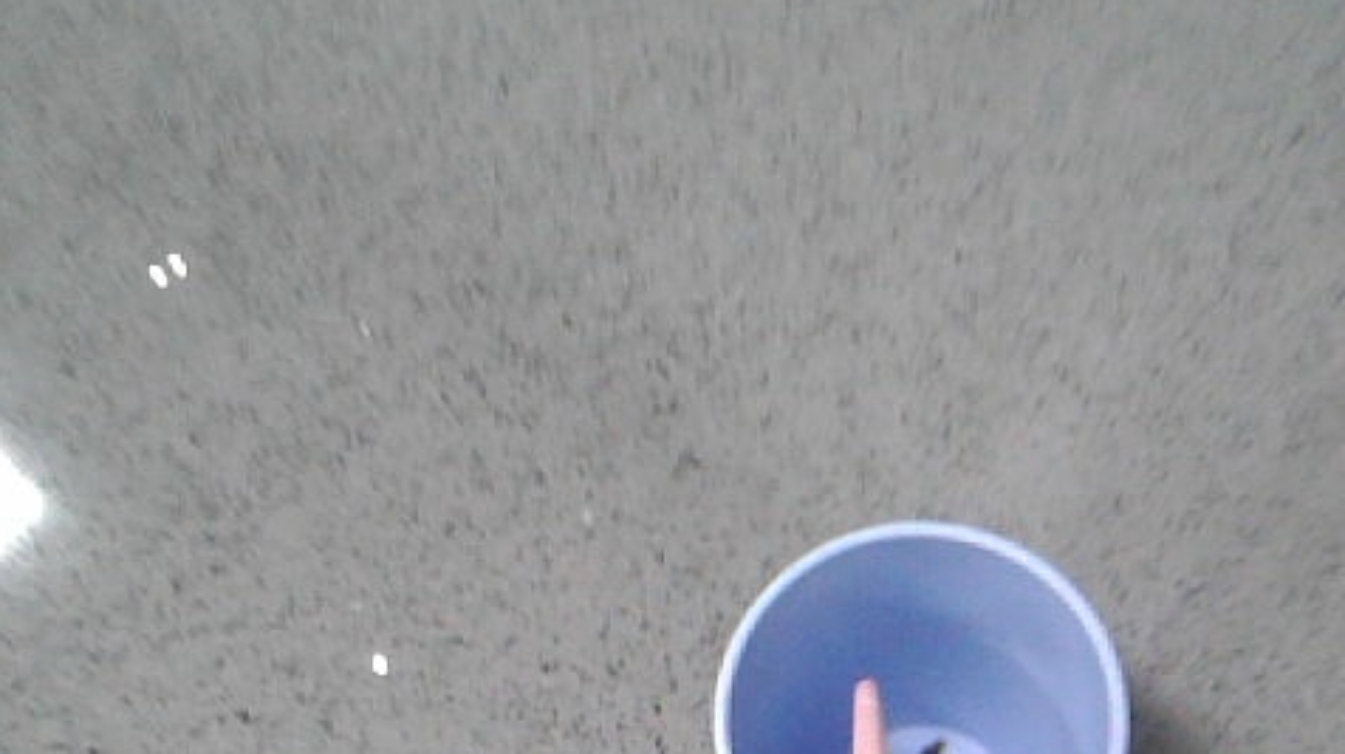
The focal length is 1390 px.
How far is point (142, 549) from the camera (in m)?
0.406
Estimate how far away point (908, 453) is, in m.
0.405
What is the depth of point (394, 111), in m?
0.466
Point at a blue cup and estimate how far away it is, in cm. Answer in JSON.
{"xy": [990, 659], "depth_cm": 31.7}
